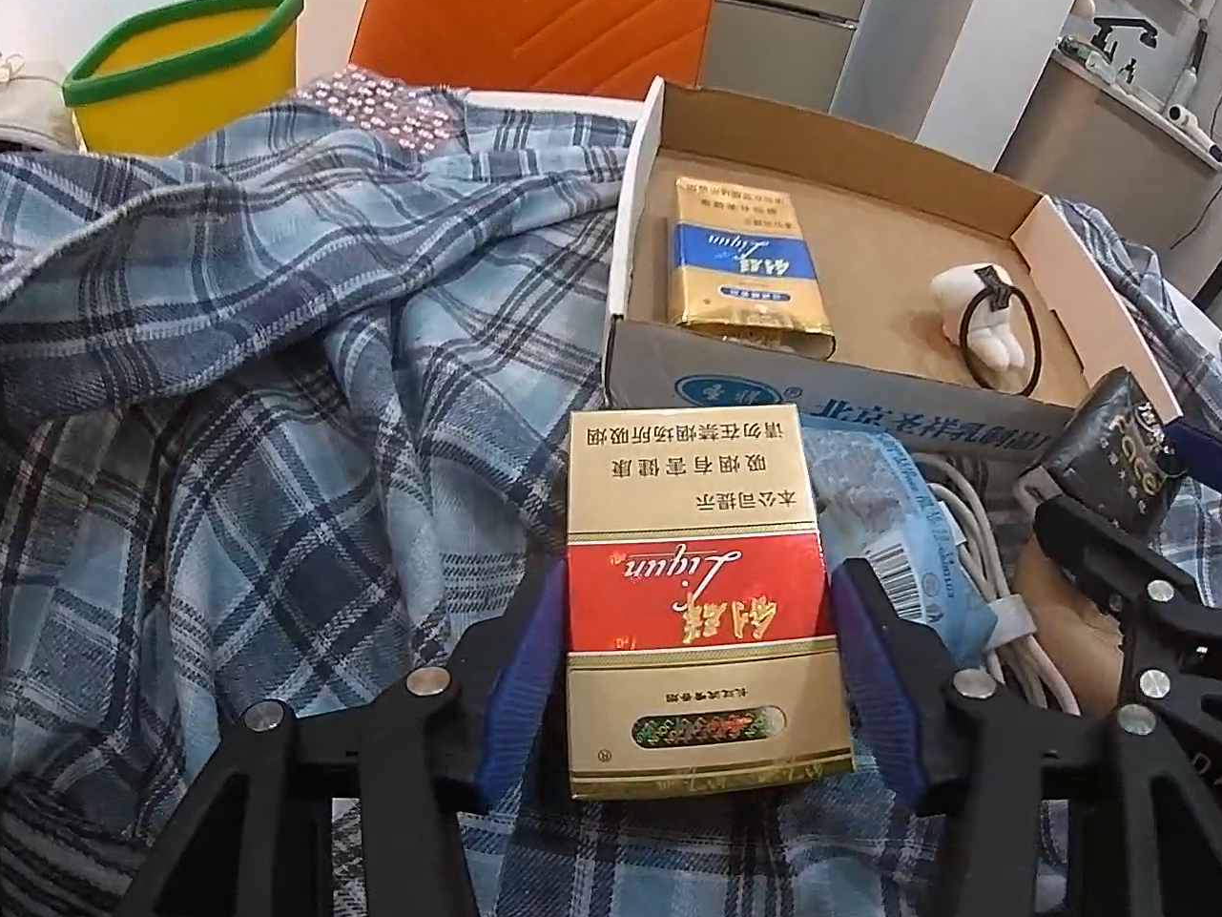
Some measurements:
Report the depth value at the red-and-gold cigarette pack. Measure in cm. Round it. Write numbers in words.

Ten centimetres

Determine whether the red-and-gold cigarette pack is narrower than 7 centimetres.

Yep

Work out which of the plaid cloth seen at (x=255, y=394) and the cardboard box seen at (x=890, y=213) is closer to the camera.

The plaid cloth

